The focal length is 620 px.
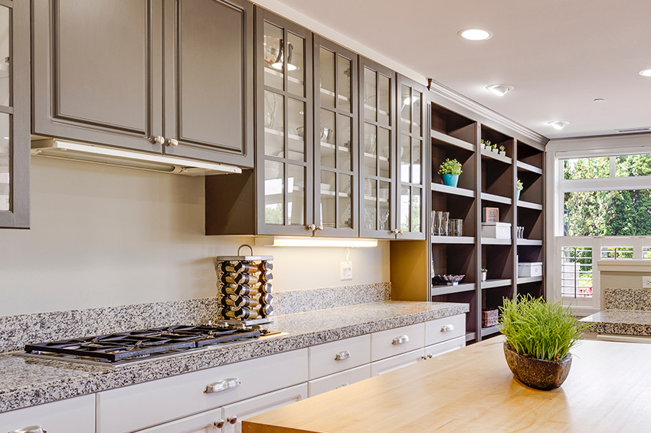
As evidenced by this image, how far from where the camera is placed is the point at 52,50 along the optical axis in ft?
6.53

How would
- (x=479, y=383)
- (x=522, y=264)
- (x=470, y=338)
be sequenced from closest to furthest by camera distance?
(x=479, y=383) < (x=470, y=338) < (x=522, y=264)

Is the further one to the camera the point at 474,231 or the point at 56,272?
the point at 474,231

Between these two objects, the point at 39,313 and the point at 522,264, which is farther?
the point at 522,264

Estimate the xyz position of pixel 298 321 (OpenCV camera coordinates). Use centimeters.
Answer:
(-14, 52, 311)

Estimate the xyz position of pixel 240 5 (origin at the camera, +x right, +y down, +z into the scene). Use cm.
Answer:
(-38, -94, 277)

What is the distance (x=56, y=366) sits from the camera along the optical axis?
1.89m

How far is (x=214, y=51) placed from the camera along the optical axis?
2.63m

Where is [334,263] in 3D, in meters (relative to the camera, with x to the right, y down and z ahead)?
(0.05, 0.29, 3.89)

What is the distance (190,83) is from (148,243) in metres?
0.72

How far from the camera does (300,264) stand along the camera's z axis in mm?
3604

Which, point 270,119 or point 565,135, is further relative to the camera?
point 565,135

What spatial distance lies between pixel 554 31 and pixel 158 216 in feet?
7.48

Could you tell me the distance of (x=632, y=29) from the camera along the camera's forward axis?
10.9 ft

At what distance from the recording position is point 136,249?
2648mm

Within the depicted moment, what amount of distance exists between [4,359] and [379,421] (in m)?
1.39

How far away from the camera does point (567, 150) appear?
21.6 feet

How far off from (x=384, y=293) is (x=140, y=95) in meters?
2.59

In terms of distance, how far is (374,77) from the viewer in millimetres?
3779

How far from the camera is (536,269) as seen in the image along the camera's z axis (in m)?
6.40

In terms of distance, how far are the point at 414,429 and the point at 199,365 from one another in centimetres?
112

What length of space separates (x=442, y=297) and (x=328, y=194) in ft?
7.06

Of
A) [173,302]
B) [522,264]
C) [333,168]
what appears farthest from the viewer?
[522,264]
